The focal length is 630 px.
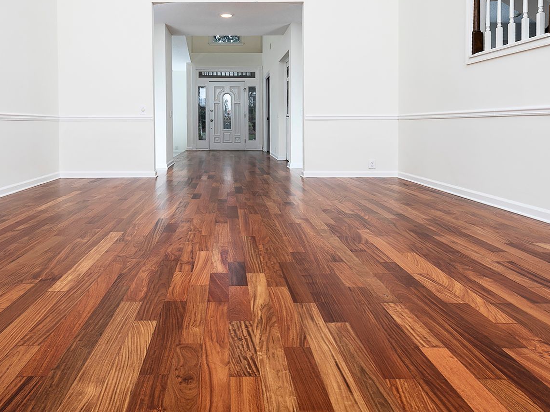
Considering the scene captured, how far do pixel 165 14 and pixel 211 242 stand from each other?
573 cm

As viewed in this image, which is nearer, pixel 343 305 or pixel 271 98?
pixel 343 305

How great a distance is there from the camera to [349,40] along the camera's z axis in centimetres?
805

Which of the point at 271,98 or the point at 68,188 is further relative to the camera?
the point at 271,98

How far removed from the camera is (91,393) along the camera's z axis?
4.83ft

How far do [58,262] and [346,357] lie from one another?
1723 mm

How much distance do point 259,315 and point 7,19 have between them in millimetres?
4938

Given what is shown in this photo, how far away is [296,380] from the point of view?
1.59 metres

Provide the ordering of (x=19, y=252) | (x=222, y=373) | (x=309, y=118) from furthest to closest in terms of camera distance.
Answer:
(x=309, y=118), (x=19, y=252), (x=222, y=373)

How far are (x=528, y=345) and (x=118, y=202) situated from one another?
4099mm

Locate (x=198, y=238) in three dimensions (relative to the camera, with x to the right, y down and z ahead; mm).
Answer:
(-448, 190, 3670)

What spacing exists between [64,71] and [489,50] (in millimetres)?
5027

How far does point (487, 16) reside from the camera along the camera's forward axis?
5590mm

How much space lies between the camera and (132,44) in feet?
25.7

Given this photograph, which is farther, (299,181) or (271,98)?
(271,98)

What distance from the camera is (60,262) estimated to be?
296 cm

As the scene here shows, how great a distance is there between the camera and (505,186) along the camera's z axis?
16.5 feet

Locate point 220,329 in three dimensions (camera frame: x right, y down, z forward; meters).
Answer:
(-0.17, 0.39, 1.99)

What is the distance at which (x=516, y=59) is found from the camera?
487cm

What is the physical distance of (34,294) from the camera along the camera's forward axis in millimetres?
2369

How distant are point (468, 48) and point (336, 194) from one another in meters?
1.71

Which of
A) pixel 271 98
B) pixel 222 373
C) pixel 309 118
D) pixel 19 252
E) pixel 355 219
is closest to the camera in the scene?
pixel 222 373

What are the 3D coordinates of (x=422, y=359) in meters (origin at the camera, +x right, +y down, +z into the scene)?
(0.40, 0.42, 1.76)
